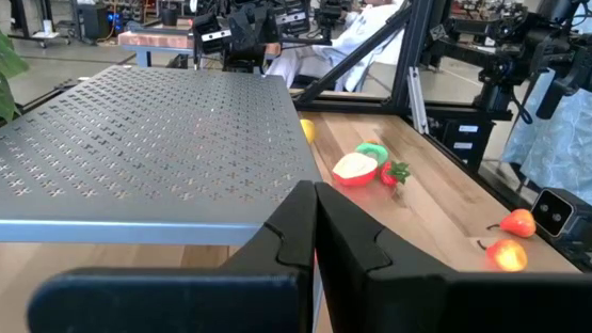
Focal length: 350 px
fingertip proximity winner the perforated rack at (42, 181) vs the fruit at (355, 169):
The perforated rack.
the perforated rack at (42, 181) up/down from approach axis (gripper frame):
1.1 inches down.
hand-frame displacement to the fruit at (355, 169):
3.7 inches right, then 5.8 inches down, then 14.1 inches forward.
